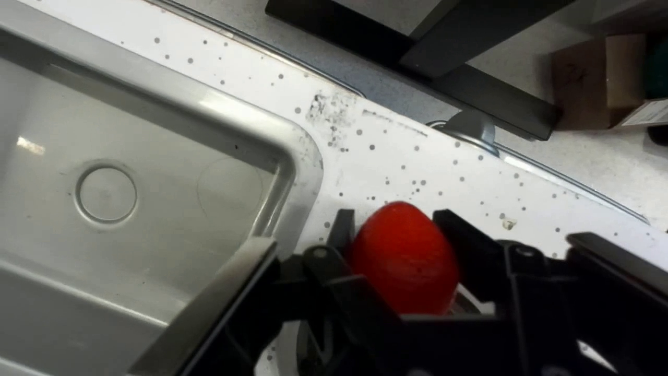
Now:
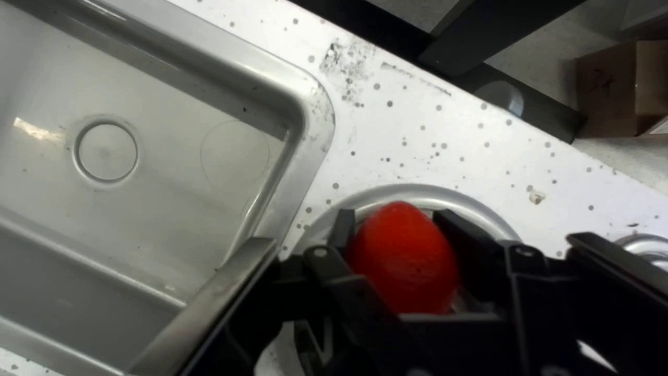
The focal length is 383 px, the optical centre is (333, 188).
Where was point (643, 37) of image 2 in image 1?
[611, 32]
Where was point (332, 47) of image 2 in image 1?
[316, 98]
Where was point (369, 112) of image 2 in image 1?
[353, 156]
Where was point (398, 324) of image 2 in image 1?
on the gripper
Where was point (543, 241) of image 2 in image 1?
hidden
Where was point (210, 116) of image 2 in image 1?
[204, 155]
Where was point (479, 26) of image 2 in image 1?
[455, 35]
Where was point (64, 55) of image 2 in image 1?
[59, 104]
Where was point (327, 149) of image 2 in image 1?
[317, 191]
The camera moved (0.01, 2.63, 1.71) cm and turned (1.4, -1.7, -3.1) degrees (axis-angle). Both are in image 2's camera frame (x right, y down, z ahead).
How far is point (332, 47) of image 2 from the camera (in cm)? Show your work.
Same point in image 1: (316, 98)
Lens distortion: small
Without the rotation = (316, 98) rotated by (-1.4, 1.7, 3.1) degrees = (332, 107)
Shift in y = 107 − 47 = 60 px
Pixels from centre = 107 − 188 = -81 px
Depth = (focal length × move down − pixels from centre × move ahead) ÷ shift = (383 × 2.63 − (-81) × 1.71) ÷ 60 = (1007.29 − (-138.51)) ÷ 60 = 1145.8 ÷ 60 = 19.1 cm
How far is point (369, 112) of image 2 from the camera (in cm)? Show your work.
Same point in image 1: (353, 156)
Lens distortion: small
Without the rotation = (353, 156) rotated by (-1.4, 1.7, 3.1) degrees = (366, 167)
Shift in y = 167 − 112 = 55 px
Pixels from centre = 167 − 188 = -21 px
Depth = (focal length × move down − pixels from centre × move ahead) ÷ shift = (383 × 2.63 − (-21) × 1.71) ÷ 55 = (1007.29 − (-35.91)) ÷ 55 = 1043.2 ÷ 55 = 19.0 cm
